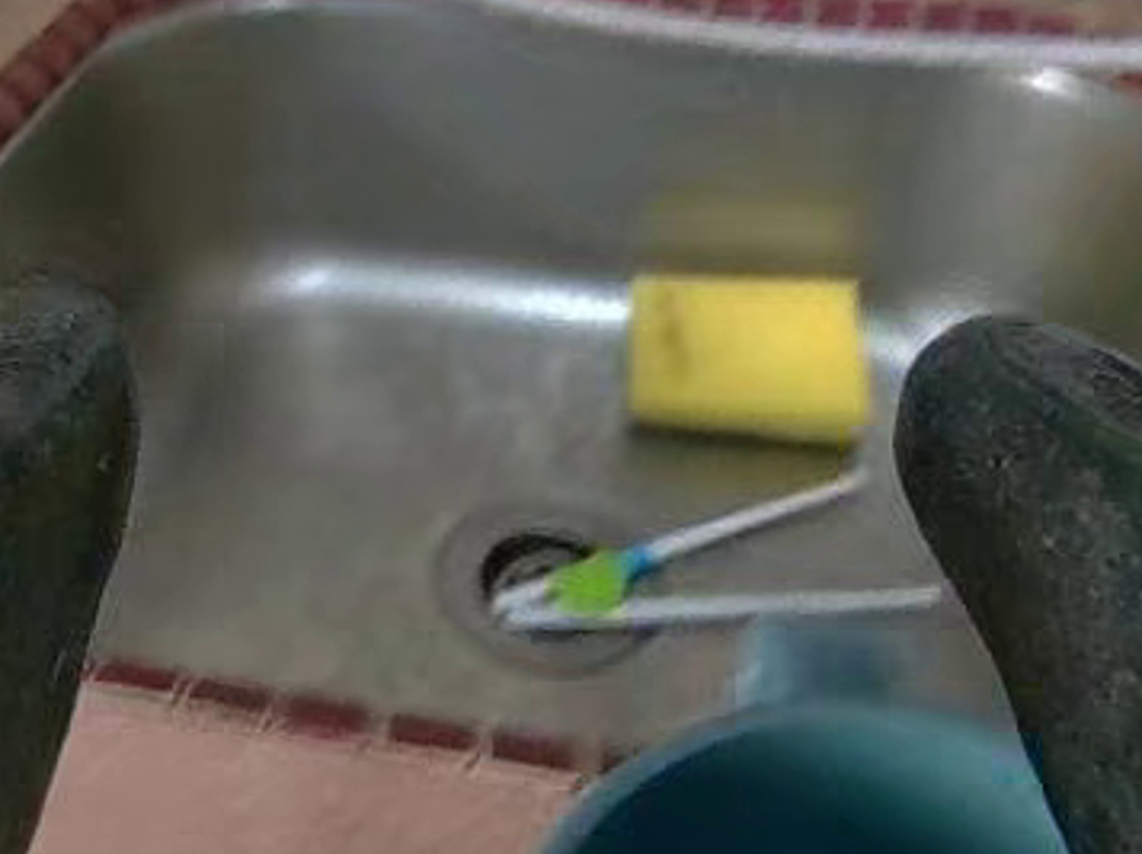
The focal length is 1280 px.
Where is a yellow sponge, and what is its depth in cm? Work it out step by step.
Pixel: (730, 353)
Edge pixels: (630, 357), (860, 362)
Size in pixels = √((860 − 630)² + (362 − 357)²) = 230 px
Actual size ≈ 9.4 cm
Depth = focal length × actual size ÷ size in pixels = 1280 × 9.4 ÷ 230 = 52.3 cm
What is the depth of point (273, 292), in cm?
56.6
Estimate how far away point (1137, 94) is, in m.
0.444
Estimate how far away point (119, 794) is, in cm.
23.1
